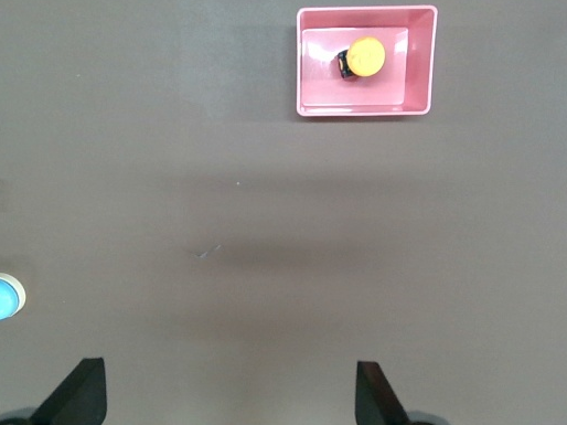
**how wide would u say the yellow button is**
3.9cm

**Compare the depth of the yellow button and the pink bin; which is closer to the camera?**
the yellow button

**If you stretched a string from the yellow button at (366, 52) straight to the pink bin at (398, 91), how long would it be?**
10.4cm

